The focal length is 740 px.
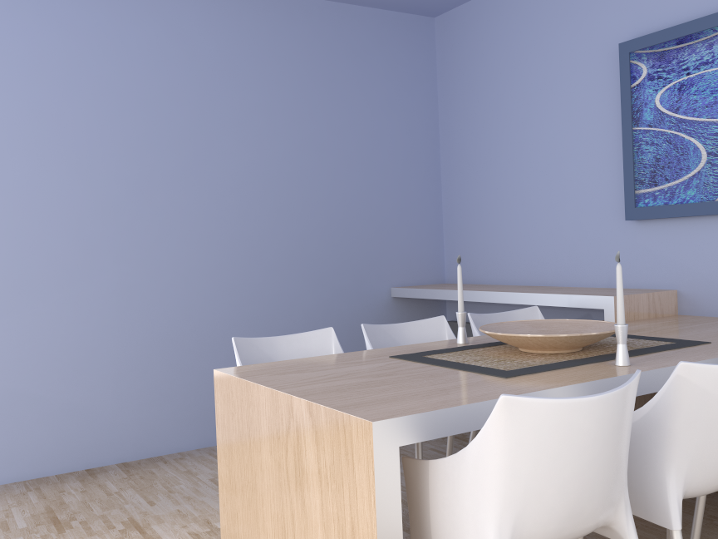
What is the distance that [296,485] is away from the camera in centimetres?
199

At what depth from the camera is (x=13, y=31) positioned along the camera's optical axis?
12.2 feet

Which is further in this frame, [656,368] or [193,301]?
[193,301]

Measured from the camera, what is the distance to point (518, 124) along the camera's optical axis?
14.7 feet

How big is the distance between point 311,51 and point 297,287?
1.49 metres

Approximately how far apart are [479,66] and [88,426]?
3.19 m

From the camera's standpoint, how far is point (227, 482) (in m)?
2.44

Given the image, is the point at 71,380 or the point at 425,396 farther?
the point at 71,380

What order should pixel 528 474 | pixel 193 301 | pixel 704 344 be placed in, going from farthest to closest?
pixel 193 301, pixel 704 344, pixel 528 474

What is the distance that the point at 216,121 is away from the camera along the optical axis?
4.29 metres

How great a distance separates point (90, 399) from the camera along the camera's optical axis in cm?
392

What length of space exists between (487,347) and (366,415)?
44.6 inches

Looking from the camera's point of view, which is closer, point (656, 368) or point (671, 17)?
point (656, 368)

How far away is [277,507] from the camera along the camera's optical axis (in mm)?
2103

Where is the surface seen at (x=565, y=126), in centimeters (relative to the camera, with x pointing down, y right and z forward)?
(-81, 117, 416)

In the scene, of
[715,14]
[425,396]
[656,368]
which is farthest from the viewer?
[715,14]

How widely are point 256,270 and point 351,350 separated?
2.77ft

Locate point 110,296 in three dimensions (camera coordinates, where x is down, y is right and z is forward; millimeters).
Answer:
(146, -1341, 3981)

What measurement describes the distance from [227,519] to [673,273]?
2.44 m

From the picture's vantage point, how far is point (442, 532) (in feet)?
5.59

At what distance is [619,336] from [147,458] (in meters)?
2.81

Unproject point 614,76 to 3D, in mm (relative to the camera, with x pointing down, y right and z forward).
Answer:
(-1015, 1342, 3860)

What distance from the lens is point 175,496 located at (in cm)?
342
